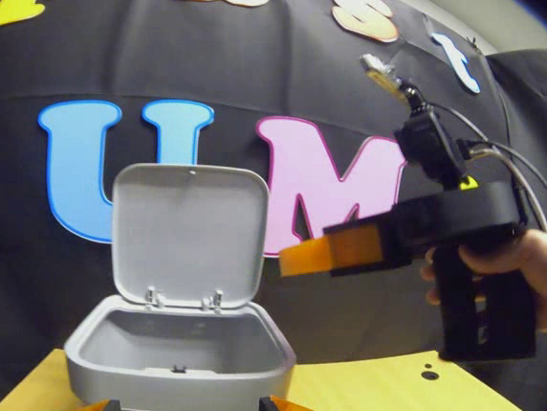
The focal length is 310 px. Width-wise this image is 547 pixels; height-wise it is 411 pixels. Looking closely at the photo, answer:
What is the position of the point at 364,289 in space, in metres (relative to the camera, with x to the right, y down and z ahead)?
(0.228, 0.214, 0.689)

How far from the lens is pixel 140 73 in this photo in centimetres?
49.5

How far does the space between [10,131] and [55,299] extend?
422 mm

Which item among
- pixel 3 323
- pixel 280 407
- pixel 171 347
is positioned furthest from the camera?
pixel 3 323

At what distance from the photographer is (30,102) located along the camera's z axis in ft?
1.41

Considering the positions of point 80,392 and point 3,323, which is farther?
point 3,323

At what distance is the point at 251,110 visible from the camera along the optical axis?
1.866ft

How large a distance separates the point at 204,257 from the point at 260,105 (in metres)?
0.36

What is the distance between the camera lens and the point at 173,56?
1.684 ft

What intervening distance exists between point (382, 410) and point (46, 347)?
81.8cm

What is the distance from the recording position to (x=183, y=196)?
14.19 inches

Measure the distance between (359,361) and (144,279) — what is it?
2.246 ft

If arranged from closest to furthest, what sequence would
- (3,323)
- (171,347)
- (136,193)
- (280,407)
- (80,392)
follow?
(280,407)
(80,392)
(136,193)
(171,347)
(3,323)

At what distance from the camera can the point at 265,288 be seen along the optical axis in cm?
62.4

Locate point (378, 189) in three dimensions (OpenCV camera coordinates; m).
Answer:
(0.233, -0.048, 0.652)

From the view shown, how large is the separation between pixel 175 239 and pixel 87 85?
397 millimetres

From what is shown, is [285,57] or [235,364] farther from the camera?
[285,57]

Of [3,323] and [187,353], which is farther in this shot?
[3,323]

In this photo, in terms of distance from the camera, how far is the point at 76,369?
162 mm

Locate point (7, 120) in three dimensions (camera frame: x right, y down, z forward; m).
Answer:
(-0.495, -0.232, 0.416)

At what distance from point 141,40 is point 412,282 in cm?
87.6

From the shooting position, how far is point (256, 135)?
1.888ft

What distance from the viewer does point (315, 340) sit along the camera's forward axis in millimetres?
684
